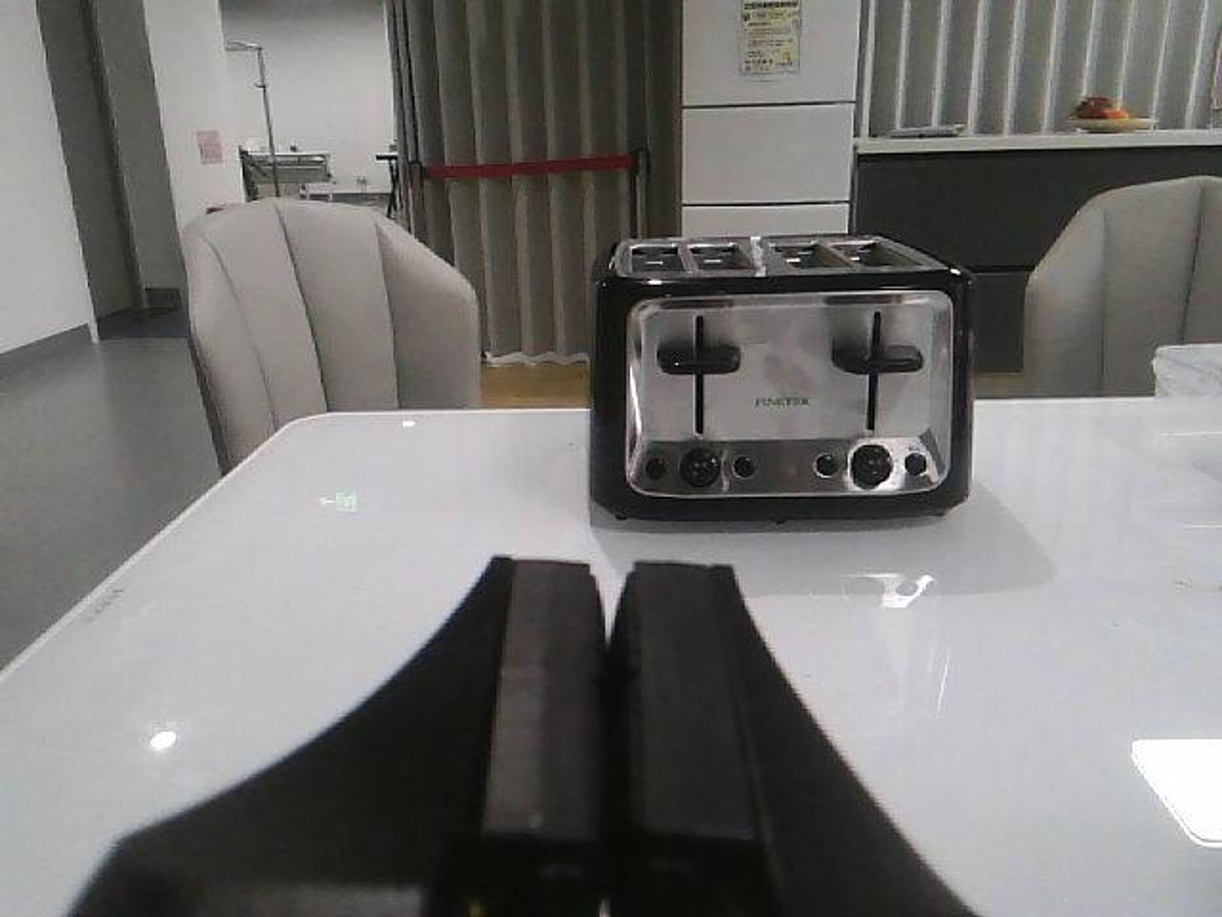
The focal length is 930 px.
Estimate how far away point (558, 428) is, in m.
0.89
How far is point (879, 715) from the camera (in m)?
0.44
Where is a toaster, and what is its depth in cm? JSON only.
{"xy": [783, 377], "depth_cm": 62.1}
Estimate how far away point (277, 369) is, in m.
1.55
